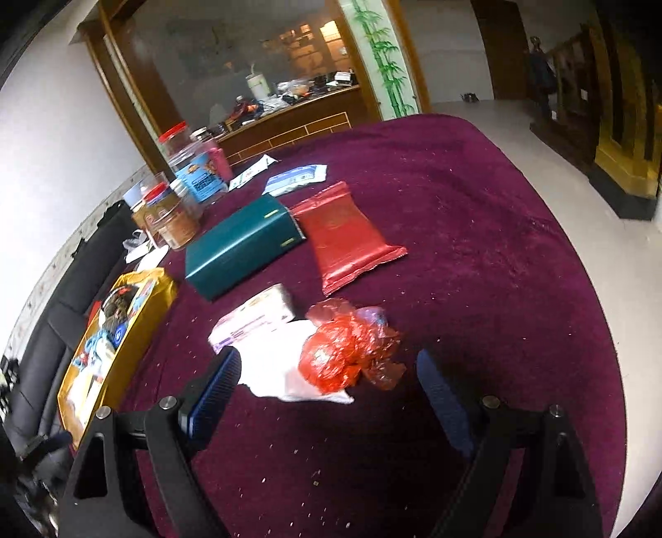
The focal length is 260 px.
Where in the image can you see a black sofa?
(49, 327)

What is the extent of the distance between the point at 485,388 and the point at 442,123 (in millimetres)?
551

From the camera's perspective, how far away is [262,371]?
0.579ft

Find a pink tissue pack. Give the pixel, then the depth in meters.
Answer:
(252, 319), 0.198 meters

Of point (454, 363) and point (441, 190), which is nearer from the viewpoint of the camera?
point (454, 363)

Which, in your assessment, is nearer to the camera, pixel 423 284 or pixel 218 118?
pixel 423 284

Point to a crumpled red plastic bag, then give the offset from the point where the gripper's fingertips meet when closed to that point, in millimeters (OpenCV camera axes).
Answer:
[343,356], offset (8, 13, 27)

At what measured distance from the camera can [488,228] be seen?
22.1 cm

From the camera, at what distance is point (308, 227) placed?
11.49 inches

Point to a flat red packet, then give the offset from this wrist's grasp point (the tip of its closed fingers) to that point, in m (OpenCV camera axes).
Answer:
(347, 236), offset (0.017, -0.079, 0.125)

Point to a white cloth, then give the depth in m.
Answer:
(281, 364), 0.174 m

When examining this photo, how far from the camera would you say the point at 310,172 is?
44.0cm

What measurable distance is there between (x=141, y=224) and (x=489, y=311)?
0.664 metres

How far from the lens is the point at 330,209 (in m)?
0.300

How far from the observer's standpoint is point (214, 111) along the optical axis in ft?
3.938

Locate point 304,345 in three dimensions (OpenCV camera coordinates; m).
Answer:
(-0.018, 0.046, 0.173)

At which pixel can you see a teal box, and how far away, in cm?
(244,244), 27.3 cm

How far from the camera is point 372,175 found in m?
0.380

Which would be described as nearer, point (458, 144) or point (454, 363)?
point (454, 363)

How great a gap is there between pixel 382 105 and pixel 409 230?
1110 mm

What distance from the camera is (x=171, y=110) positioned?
116.2 centimetres

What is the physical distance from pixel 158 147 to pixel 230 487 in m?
2.002

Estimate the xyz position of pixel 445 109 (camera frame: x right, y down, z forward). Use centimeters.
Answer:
(167.9, -246.3, 281.3)
